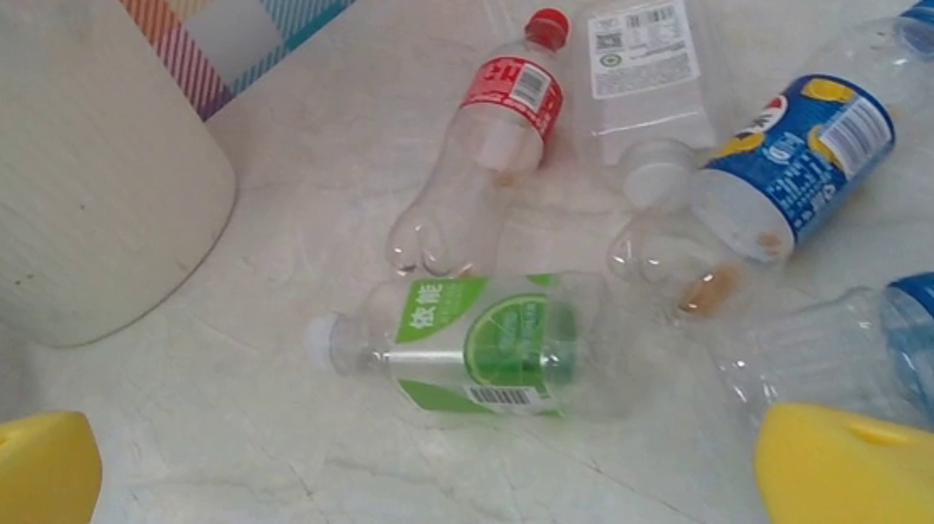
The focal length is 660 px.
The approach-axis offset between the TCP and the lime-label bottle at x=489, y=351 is 162 millimetres.
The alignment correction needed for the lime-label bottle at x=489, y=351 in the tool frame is 31 millimetres right and 118 millimetres down.
